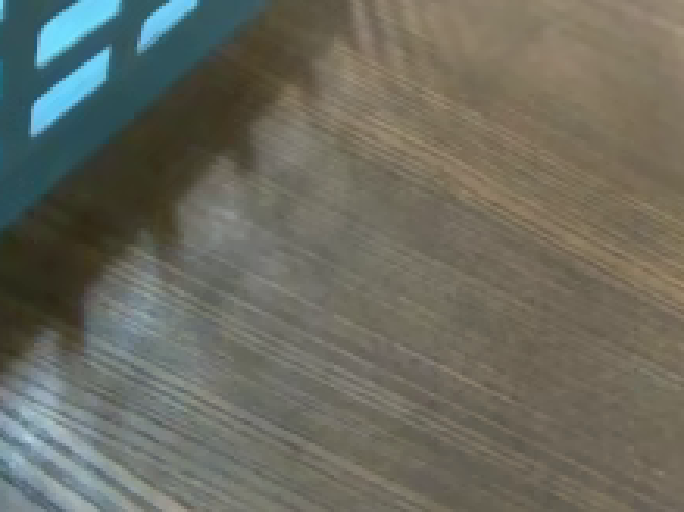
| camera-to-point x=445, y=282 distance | 28.5 centimeters |
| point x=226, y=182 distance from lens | 29.4 centimeters |
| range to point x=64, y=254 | 27.0 centimeters |
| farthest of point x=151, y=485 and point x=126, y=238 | point x=126, y=238 |
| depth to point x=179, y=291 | 26.9 centimeters |
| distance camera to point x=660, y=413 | 27.1 centimeters |
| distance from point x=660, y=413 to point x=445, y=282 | 6.8 centimeters |
